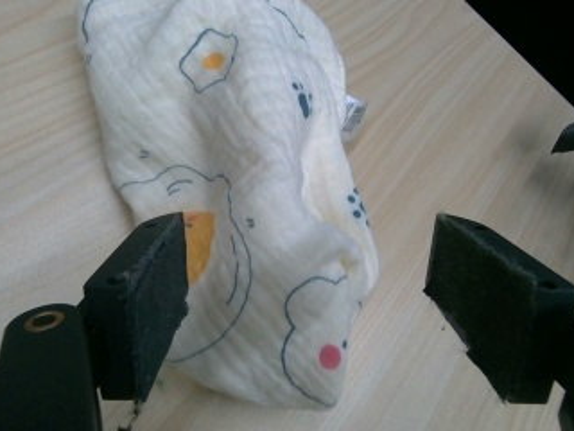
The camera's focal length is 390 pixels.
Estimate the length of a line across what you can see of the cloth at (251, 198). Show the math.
Actual size ~ 9.2 cm
Edge pixels: (132, 209), (356, 190)
Size in pixels = sqrt((356 - 132)**2 + (209 - 190)**2) = 225 px
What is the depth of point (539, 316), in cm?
6.7
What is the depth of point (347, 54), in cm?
26.2
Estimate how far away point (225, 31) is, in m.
0.160
